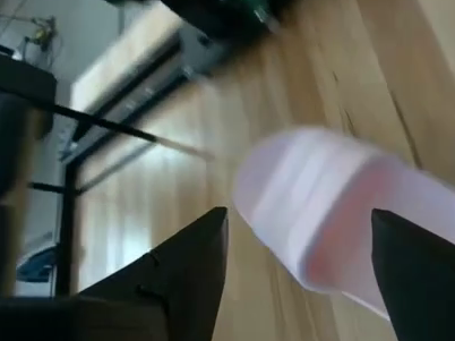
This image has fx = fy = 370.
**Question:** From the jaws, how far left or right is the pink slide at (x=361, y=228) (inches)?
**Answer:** right: 1.9 inches

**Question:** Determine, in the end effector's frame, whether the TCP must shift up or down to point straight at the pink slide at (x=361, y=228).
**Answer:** down

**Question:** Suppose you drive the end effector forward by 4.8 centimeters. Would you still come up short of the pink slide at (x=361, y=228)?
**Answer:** yes

